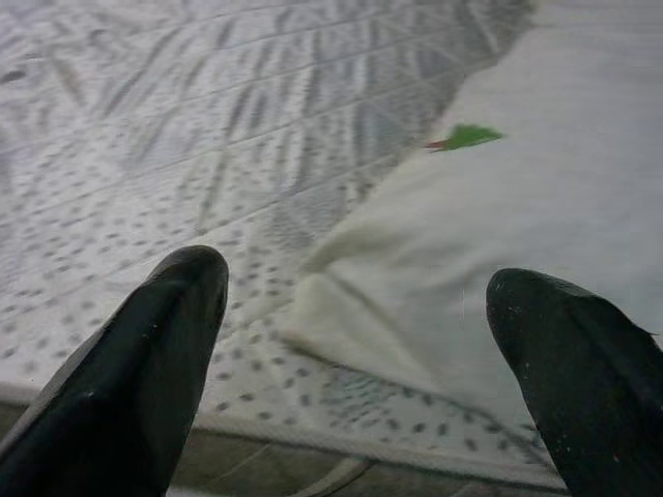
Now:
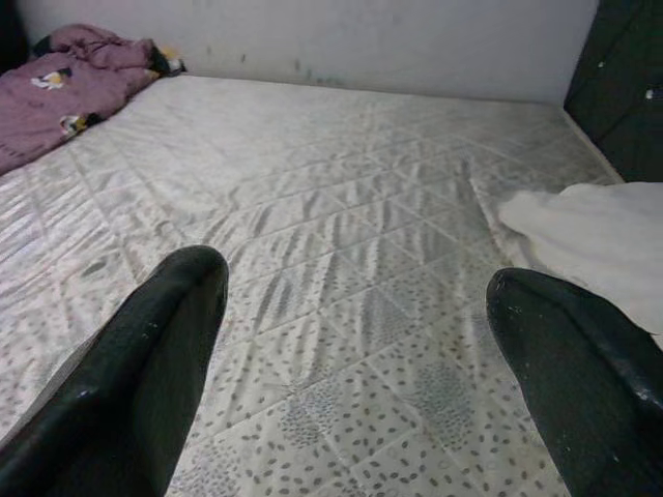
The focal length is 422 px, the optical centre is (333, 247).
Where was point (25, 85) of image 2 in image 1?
out of view
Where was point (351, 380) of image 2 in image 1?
[344, 187]
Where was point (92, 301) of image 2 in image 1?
[13, 110]
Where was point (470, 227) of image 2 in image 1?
[471, 47]
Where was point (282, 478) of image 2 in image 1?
[269, 281]
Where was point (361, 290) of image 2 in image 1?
[349, 103]
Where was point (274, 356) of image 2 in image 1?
[250, 165]
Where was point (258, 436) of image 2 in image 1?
[238, 242]
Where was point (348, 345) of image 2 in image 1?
[338, 154]
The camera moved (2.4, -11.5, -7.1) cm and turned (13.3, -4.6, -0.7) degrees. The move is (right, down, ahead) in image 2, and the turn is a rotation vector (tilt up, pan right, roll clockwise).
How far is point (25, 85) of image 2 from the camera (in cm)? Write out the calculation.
Match in image 1: out of view, so can't triangulate
Depth by eye ≈ 116.4 cm
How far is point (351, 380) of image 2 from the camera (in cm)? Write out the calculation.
Match in image 1: (344, 187)
Lens distortion: small
Without the rotation = (344, 187) rotated by (-13.3, 4.6, 0.7) degrees = (378, 286)
Parallax in y = 286 - 380 = -94 px
Pixels from centre = 286 - 247 = 39 px
Depth = (focal length · move down - pixels from centre · move ahead) / parallax = (422 · (-11.5) - 39 · (-7.1)) / (-94) = (-4853 - (-276.9)) / (-94) = -4576.1 / (-94) = 48.7 cm
